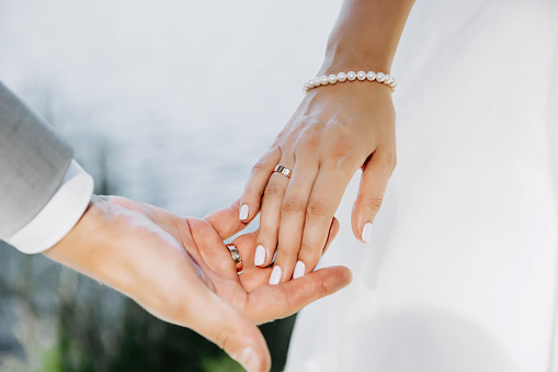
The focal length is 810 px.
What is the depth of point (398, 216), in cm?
66.6
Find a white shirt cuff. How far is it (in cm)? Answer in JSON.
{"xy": [56, 213], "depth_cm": 52.0}
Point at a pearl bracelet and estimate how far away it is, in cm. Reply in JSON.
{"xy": [351, 78], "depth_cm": 68.5}
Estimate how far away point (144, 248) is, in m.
0.53
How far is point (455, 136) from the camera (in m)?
0.64
